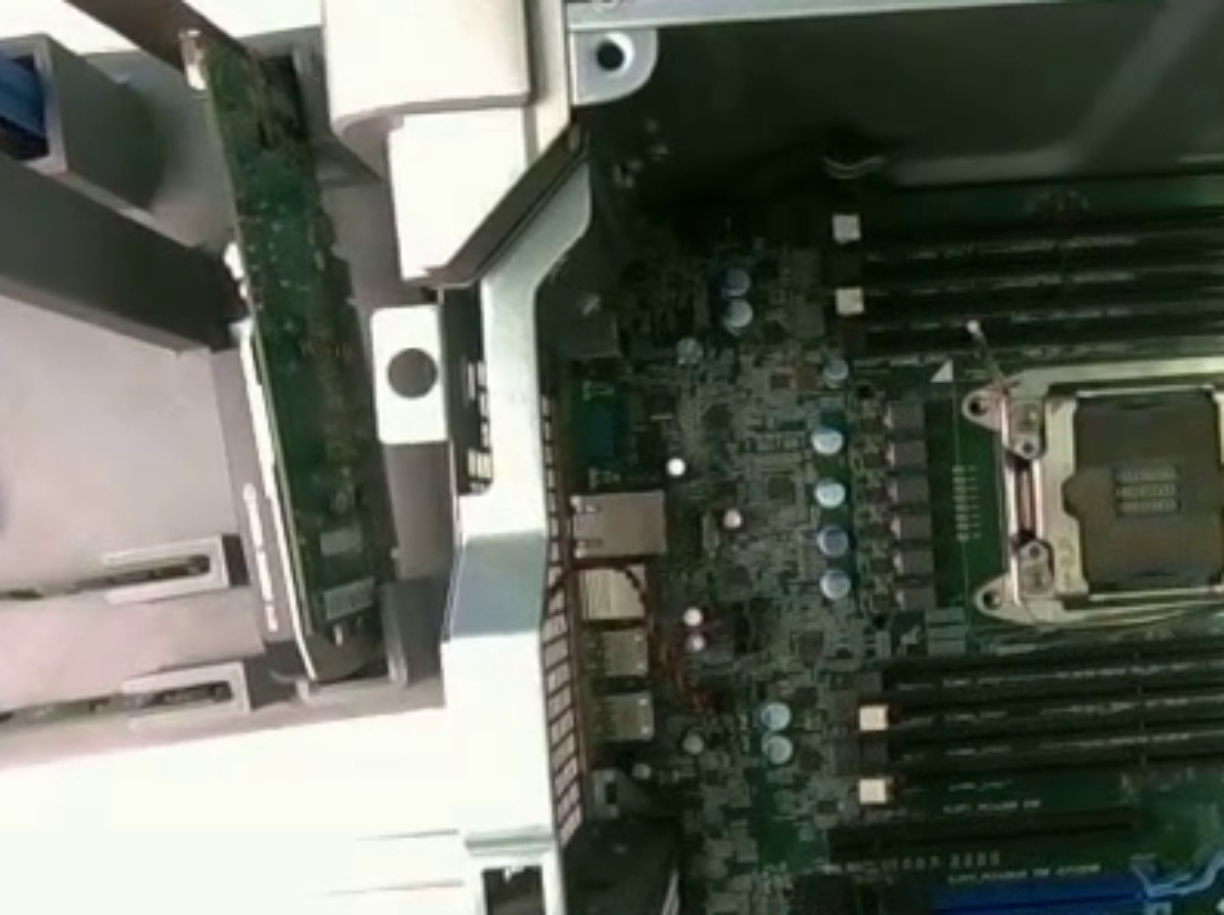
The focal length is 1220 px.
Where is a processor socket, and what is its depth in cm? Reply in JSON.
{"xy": [1145, 469], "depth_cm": 35.3}
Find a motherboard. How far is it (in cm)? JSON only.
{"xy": [1096, 577], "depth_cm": 35.2}
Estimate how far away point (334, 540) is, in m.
0.309
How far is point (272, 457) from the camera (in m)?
0.289
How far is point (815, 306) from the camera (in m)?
0.352
